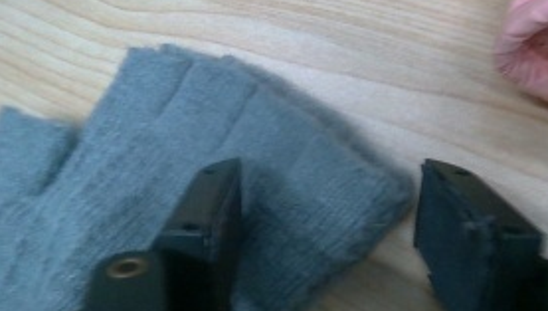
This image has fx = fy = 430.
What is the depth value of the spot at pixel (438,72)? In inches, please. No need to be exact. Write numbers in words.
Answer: Five inches
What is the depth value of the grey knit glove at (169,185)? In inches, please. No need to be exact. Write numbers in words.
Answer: Four inches
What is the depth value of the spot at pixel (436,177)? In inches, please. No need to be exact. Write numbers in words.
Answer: Three inches
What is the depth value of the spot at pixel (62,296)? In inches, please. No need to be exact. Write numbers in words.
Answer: Four inches
